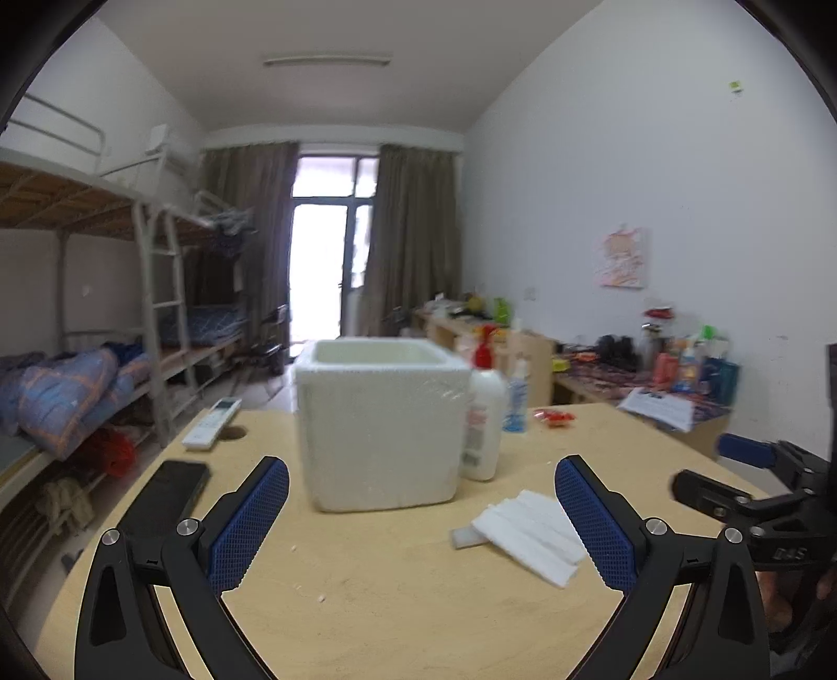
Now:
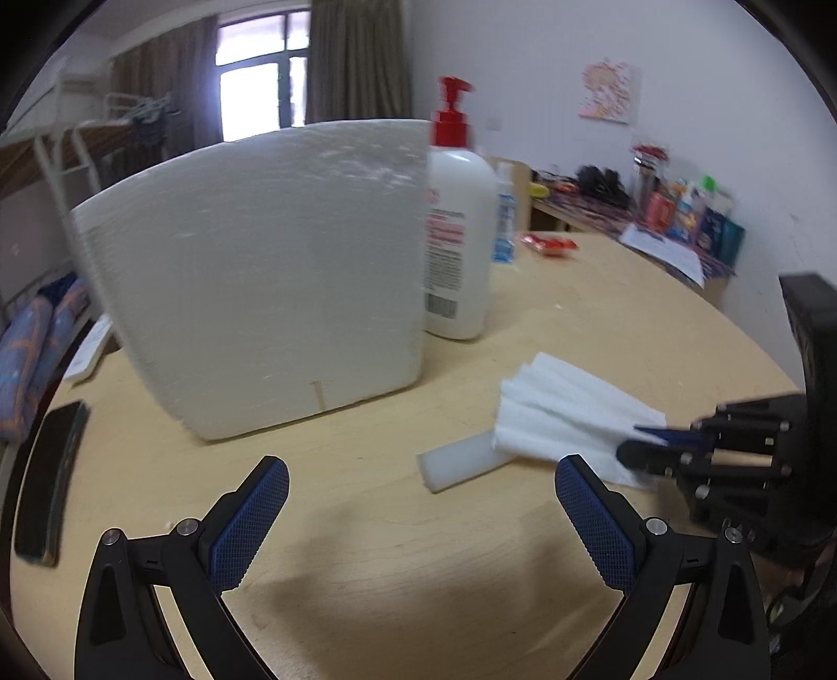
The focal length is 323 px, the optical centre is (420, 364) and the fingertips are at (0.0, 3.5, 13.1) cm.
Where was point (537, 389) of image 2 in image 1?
[513, 508]
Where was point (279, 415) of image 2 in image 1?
[371, 505]
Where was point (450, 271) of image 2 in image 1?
[476, 440]
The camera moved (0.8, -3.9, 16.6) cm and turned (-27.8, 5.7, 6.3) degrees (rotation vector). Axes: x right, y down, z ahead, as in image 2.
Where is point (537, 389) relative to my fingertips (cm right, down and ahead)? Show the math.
Match in image 1: (513, 508)
Lens distortion: too large to triangulate
Depth ≈ 19.9 cm
Right of the camera ≈ 7.5 cm
Down from the camera ≈ 1.6 cm
From the fingertips = (right, down, depth) - fingertips = (7.5, 1.6, 19.9) - (0.0, 3.5, 13.1) = (7.5, -1.9, 6.8) cm
Between the fingers? no
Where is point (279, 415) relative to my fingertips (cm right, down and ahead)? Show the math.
Match in image 1: (371, 505)
Lens distortion: too large to triangulate
Depth ≈ 18.1 cm
Right of the camera ≈ -8.6 cm
Down from the camera ≈ 3.1 cm
From the fingertips = (right, down, depth) - fingertips = (-8.6, 3.1, 18.1) - (0.0, 3.5, 13.1) = (-8.6, -0.4, 5.0) cm
Between the fingers? no
